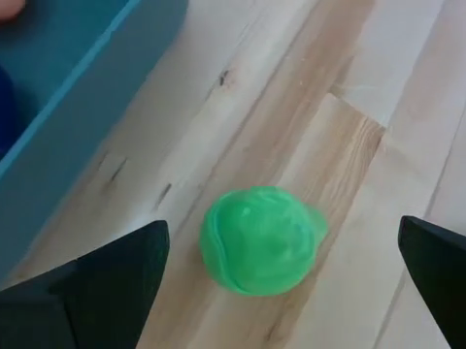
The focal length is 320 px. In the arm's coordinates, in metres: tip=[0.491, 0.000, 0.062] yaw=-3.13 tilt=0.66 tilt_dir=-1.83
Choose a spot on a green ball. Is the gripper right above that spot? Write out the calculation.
Green ball: pixel (264, 231)
Spot straight below the gripper: (264, 239)
Offset right in the image ≈ -0.001 m
Offset up in the image ≈ 0.003 m
Image right, in the arm's axes = (cos(yaw), sin(yaw)) = (cos(-3.13), sin(-3.13)) = (-1.000, -0.012)
Image up, in the arm's axes = (-sin(yaw), cos(yaw)) = (0.012, -1.000)
Move = offset right × image right + offset up × image up = -0.001 × (-1.000, -0.012) + 0.003 × (0.012, -1.000) = (0.001, -0.003) m
New position = tip + move = (0.491, 0.000) + (0.001, -0.003) = (0.492, -0.003) m
Length of the move = √(0.001² + (-0.003)²) = 0.003 m
Lined up (within 0.02 m)? 0.003 < 0.02, so yes
